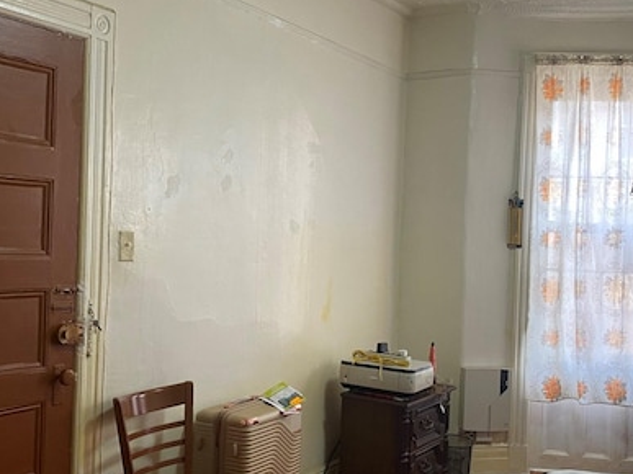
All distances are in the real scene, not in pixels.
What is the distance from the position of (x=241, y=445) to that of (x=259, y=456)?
0.33 feet

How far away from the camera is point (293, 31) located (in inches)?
145

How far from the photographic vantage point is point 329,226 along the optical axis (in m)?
4.02

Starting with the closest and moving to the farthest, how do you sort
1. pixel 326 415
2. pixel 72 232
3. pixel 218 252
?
pixel 72 232, pixel 218 252, pixel 326 415

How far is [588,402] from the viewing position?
4.37m

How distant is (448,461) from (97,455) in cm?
217

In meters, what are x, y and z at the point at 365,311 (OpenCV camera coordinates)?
(0.28, 0.43, 4.38)

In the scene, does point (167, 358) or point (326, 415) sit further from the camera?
point (326, 415)

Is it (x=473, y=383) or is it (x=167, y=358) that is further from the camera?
(x=473, y=383)

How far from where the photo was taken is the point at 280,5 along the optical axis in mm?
3585

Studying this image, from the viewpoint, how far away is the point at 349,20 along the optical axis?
13.6 feet

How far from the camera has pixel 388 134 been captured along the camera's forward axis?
4.57 m

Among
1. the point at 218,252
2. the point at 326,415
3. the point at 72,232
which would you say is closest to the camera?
the point at 72,232

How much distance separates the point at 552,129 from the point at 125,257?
2719mm

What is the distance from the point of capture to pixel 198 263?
3158 millimetres

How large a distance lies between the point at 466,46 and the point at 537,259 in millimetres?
1322

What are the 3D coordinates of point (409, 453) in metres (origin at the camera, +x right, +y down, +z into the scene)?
(0.46, 1.07, 3.77)

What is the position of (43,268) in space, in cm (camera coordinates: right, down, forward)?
(-88, 10, 254)

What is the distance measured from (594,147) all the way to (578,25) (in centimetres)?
73

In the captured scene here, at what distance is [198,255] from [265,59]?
973 mm

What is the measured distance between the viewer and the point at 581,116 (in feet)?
14.4

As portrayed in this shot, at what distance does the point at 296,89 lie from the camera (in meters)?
3.72

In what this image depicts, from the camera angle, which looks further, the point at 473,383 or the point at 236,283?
the point at 473,383
